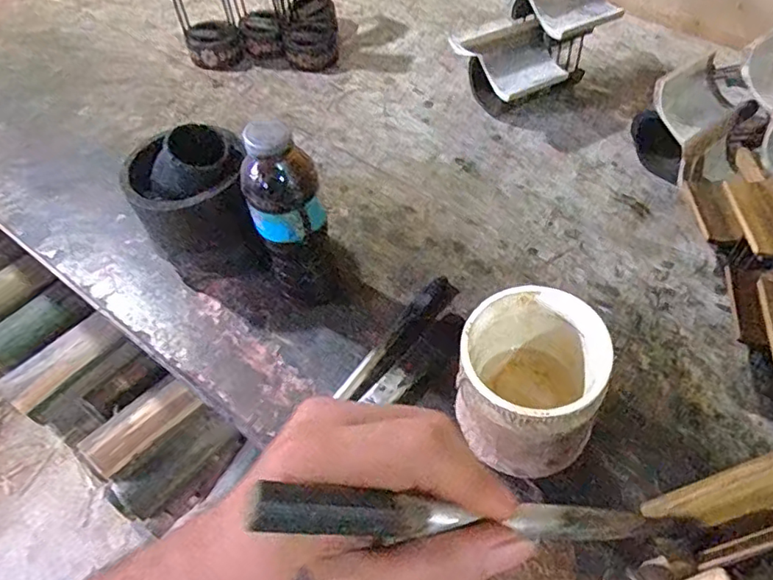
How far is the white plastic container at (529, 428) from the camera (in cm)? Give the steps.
Opposite edges: (533, 284), (533, 479)
True size parallel to the image plane ≈ 14.0 cm
Apparent size = 479 - 284 = 195 px
Focal length ≈ 570 px
Distance = focal length · true size / apparent size = 570 · 14.0 / 195 = 40.9 cm
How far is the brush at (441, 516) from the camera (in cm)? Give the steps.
Opposite edges: (252, 499), (640, 532)
True size parallel to the image plane ≈ 14.4 cm
Apparent size = √((640 - 252)² + (532 - 499)²) = 389 px
Distance = focal length · true size / apparent size = 570 · 14.4 / 389 = 21.1 cm
